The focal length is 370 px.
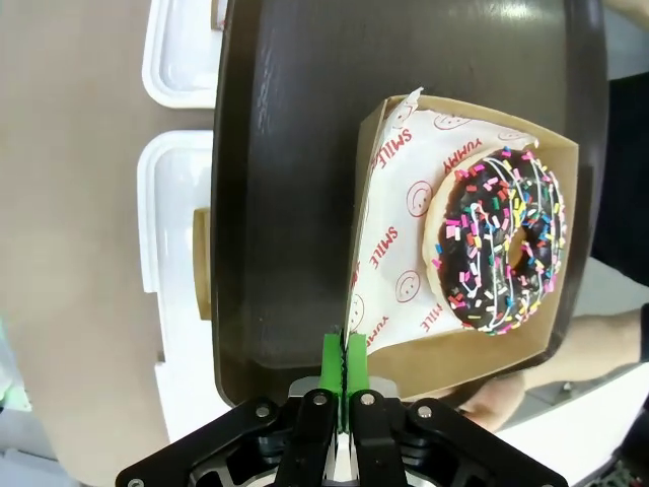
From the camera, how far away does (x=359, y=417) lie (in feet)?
0.30

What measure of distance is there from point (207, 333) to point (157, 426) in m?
0.19

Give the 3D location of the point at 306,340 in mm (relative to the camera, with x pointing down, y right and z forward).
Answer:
(54, -11, 222)

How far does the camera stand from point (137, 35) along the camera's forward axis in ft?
1.06

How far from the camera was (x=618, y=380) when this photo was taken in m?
0.88

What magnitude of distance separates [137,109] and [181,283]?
0.21m

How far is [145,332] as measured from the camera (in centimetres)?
42.6

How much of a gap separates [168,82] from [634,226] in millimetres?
621

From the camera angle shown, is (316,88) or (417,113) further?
(316,88)

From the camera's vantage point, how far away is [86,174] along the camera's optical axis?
13.96 inches

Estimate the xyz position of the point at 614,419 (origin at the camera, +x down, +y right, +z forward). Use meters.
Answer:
(0.643, 1.112, 0.991)

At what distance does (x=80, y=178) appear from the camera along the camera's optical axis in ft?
1.16

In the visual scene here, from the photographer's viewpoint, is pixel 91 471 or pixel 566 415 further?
pixel 566 415

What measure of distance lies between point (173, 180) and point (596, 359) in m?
0.53

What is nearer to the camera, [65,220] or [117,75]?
[117,75]

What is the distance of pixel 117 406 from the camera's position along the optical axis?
0.45 metres

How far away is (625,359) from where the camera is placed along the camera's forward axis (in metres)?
0.34
